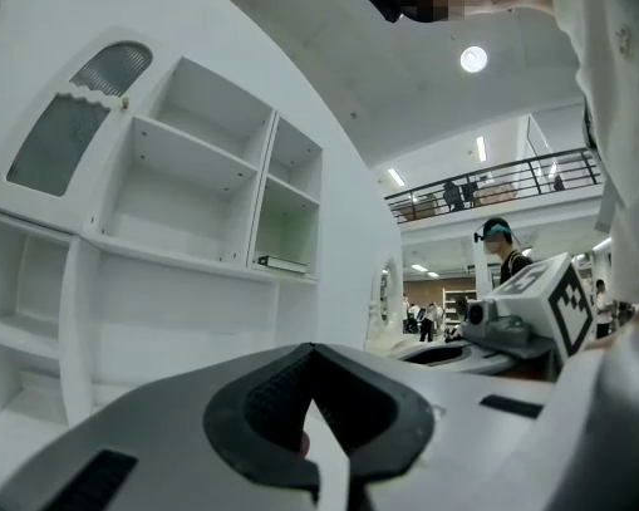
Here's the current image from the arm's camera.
Give me the range from the camera to the point at <470, 278>. I need it in centimetres. Use a full sentence. From where the picture was taken, the point at <470, 278> is about 565.9 cm away.
What distance separates the point at <293, 188> from the camera (centimetres)? Use a full sentence. The photo places the point at <293, 188> at a depth of 66.6 cm.
At which pixel can you see the thin slab, and how far away, in centimetres? <283, 265>, 58.5 cm
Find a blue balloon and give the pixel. I'd need a view that shows the blue balloon, and this one doesn't.
